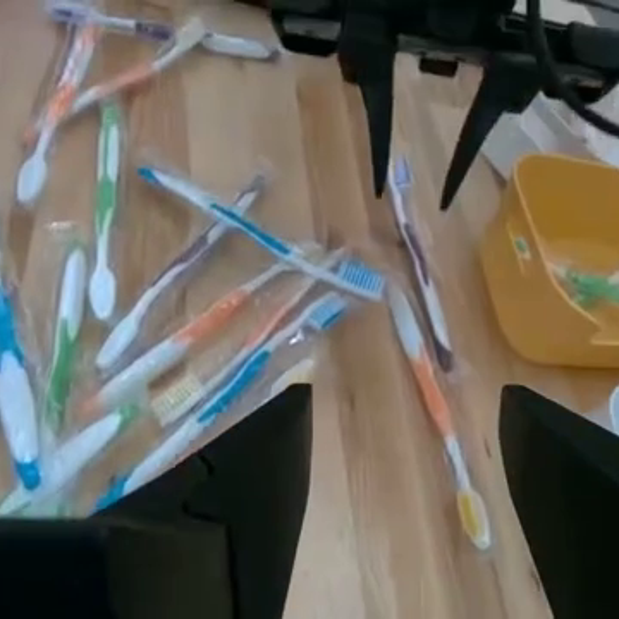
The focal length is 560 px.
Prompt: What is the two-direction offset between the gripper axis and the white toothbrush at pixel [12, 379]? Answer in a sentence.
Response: To center the white toothbrush at pixel [12, 379] on the tool axis, the gripper moves 17.2 centimetres left and 6.7 centimetres down.

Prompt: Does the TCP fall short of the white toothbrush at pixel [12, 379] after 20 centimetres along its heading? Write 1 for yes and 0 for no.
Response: 0

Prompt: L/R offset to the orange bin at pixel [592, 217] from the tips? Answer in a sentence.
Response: To be in line with the orange bin, the fingertips should slide 18.2 centimetres right.

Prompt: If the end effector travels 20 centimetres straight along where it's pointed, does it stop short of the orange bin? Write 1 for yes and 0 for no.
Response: 1

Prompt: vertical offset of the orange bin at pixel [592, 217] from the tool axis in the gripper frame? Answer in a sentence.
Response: The TCP, moving up or down in the gripper frame to center on the orange bin at pixel [592, 217], needs to go 3.2 centimetres down.

